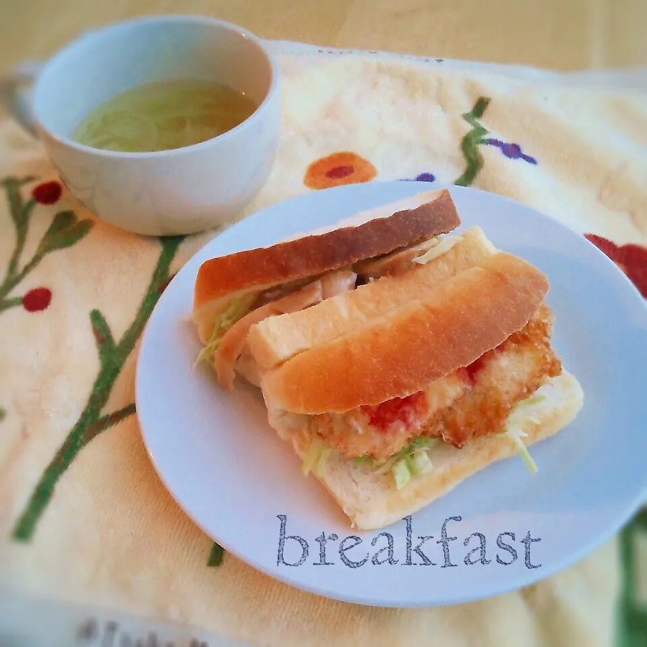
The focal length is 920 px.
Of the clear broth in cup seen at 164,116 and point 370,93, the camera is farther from point 370,93.
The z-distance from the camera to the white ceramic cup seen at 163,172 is 41 centimeters.
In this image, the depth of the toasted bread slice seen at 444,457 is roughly 36 centimeters.
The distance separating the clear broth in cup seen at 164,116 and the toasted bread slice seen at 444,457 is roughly 22 centimeters.
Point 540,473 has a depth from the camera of 36 centimeters.
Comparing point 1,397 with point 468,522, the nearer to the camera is point 468,522.
